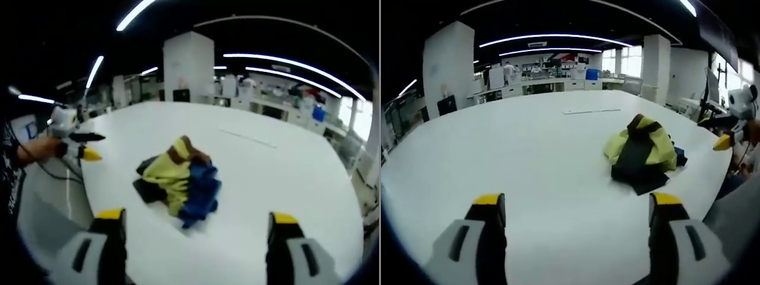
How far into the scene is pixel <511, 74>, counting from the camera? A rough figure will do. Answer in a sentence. The estimated depth of pixel <511, 74> from the camera is 2.03 m.
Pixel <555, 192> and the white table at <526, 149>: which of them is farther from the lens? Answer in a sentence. Of pixel <555, 192> and the white table at <526, 149>, the one farther from the camera is the white table at <526, 149>.
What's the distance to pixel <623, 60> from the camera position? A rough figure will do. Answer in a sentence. Seen from the camera, pixel <623, 60> lies at a depth of 5.20 m.
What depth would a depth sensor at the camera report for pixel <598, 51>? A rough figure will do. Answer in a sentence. The camera sees pixel <598, 51> at a depth of 5.84 m.
